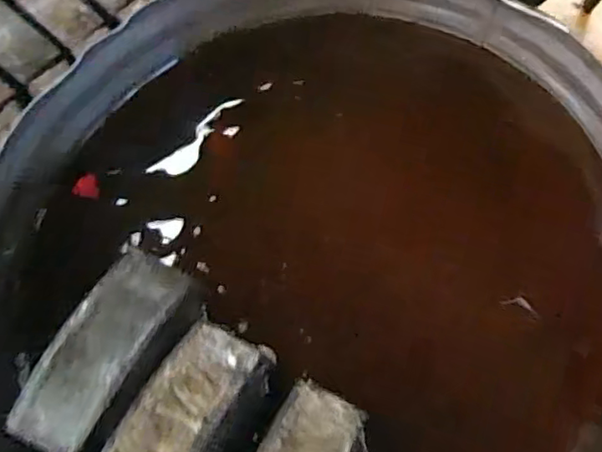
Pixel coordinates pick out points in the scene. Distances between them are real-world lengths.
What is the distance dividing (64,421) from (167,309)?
0.101m

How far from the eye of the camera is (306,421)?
0.441 m

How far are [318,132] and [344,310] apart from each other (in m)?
0.231

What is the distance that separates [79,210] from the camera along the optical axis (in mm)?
632

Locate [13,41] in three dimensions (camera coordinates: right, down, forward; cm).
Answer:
(-38.3, -25.3, 83.6)

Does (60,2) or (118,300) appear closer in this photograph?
(118,300)

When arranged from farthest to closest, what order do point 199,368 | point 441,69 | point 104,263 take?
point 441,69, point 104,263, point 199,368

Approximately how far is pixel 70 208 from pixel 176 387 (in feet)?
0.855

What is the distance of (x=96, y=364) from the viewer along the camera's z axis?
1.490 feet

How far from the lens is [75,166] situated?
612 mm

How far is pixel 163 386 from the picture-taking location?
17.70 inches

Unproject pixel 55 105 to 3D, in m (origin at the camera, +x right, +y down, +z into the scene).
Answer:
(-0.208, -0.106, 0.532)

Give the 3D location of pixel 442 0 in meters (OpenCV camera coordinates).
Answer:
(0.136, -0.216, 0.527)

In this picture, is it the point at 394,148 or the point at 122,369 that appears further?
the point at 394,148

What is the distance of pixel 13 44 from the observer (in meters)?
0.833

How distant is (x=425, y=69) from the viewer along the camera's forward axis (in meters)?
0.742

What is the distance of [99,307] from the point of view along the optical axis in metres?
0.471

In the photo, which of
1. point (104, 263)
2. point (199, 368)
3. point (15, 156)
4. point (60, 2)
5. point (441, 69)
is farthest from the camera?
point (60, 2)

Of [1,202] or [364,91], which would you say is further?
[364,91]

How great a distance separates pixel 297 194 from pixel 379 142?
12.9 centimetres

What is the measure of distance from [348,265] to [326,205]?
0.083 m

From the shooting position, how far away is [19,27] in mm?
848

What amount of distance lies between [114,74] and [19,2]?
0.419 meters
